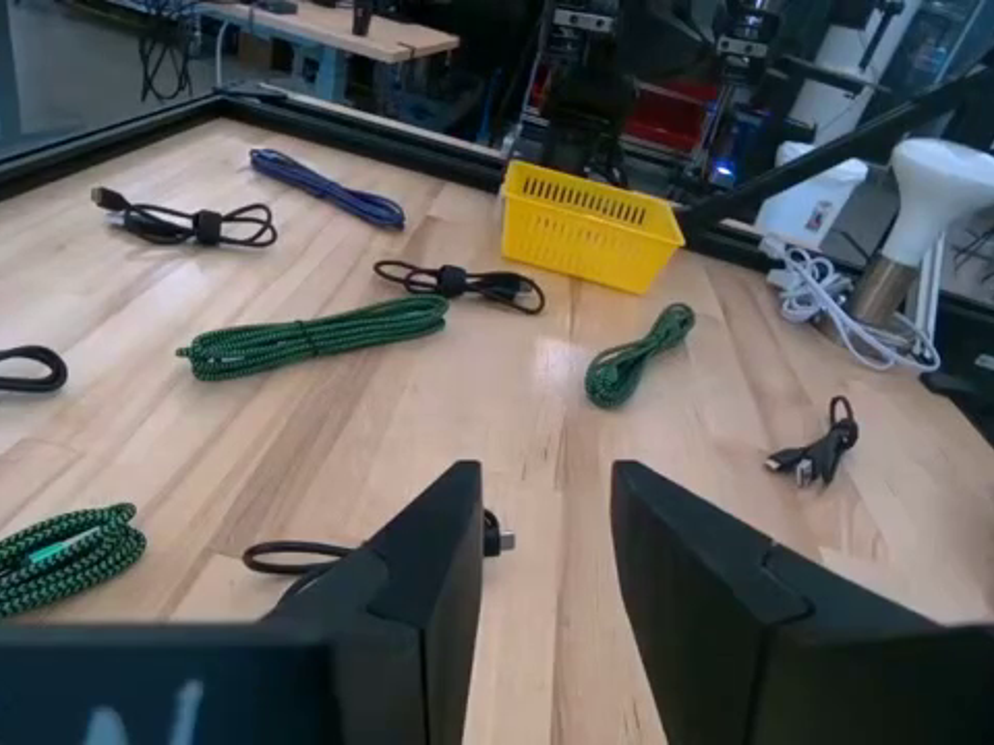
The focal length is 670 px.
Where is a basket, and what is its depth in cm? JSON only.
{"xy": [589, 228], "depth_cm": 54.0}
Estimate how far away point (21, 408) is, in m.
0.29
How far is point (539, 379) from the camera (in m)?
0.42
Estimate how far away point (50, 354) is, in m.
0.30
